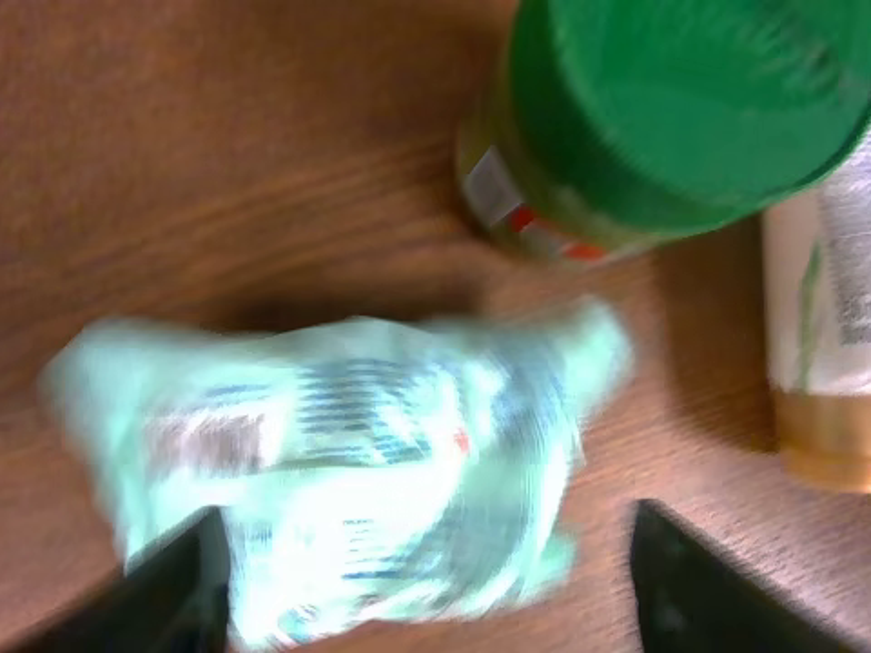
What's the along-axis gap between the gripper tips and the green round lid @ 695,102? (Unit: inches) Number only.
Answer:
1.5
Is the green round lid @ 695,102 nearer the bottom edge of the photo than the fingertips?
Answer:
no
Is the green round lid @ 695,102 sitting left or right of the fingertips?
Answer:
right
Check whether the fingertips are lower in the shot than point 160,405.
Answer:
yes
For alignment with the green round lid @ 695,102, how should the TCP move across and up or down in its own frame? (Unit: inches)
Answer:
right: 1.9, up: 2.5
